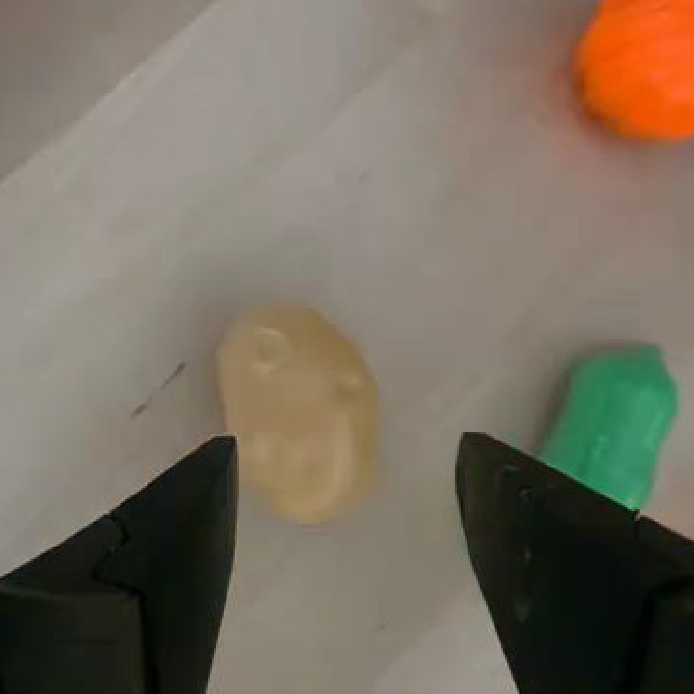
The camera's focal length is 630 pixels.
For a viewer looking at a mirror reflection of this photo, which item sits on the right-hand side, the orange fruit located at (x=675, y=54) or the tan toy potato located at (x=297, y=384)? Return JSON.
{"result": "the tan toy potato"}
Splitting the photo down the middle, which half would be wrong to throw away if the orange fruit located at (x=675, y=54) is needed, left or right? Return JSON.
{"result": "right"}
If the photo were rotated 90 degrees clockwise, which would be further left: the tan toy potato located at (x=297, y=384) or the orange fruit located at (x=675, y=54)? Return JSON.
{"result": "the tan toy potato"}
